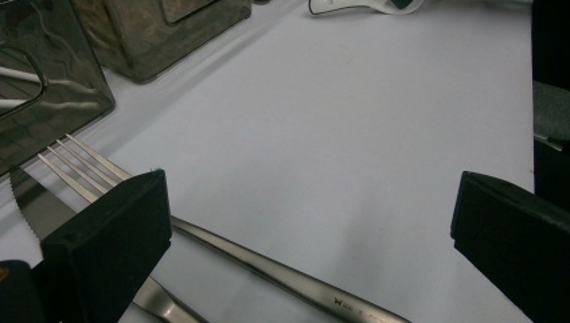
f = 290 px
- shallower of the spot at (x=452, y=178) and the spot at (x=382, y=288): The spot at (x=382, y=288).
- sensor-to-spot at (x=258, y=85) distance: 22.8 cm.
- the knife at pixel (x=34, y=207) distance to camera: 14.9 cm.
- the fork at pixel (x=222, y=245) observed depth: 14.4 cm.
- the spot at (x=469, y=154) range from camera: 19.8 cm.
- viewer distance to the spot at (x=242, y=141): 19.0 cm.
- distance camera to the spot at (x=528, y=264): 6.6 cm.
- camera depth of the spot at (x=215, y=84): 22.5 cm.
